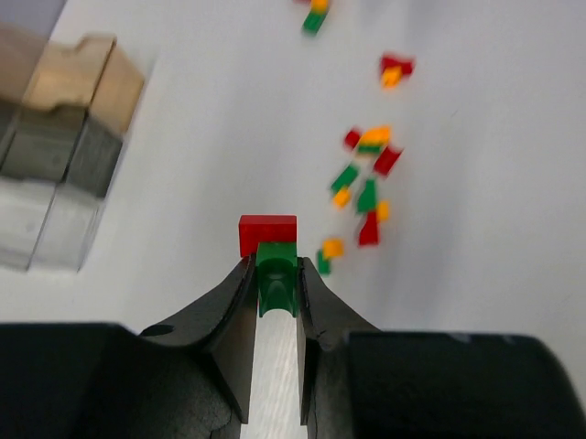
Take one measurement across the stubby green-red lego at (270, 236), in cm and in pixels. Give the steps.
Real size ≈ 2.4 cm
Edge pixels: (239, 236), (296, 236)
Size in the image = 296 − 239 = 57 px
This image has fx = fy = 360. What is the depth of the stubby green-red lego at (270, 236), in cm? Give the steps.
Distance from the camera = focal length × real size ÷ size in the image = 360 × 2.4 ÷ 57 = 15.2 cm
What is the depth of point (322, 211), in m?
0.352
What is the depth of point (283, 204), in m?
0.360
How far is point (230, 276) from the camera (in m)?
0.117
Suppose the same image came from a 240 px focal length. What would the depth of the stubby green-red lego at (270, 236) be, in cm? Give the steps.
Distance from the camera = focal length × real size ÷ size in the image = 240 × 2.4 ÷ 57 = 10.1 cm
